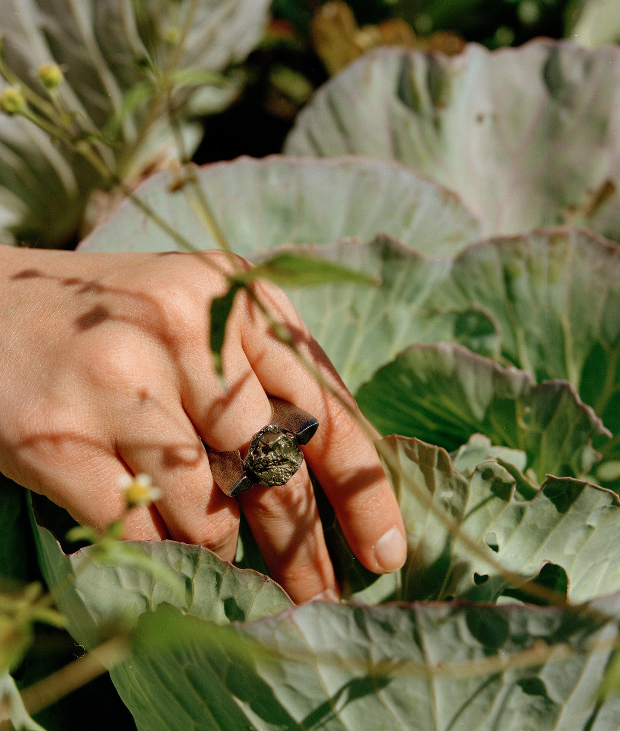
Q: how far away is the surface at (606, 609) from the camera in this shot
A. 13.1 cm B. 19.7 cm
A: B
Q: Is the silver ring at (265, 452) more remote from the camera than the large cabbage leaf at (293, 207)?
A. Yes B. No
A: B
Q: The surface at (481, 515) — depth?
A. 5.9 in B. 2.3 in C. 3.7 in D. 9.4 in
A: D
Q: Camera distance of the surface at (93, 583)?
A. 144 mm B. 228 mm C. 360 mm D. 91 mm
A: B
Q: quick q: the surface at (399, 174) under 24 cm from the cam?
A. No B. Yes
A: A
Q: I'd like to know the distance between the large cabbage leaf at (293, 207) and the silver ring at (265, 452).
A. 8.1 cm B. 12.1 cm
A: B
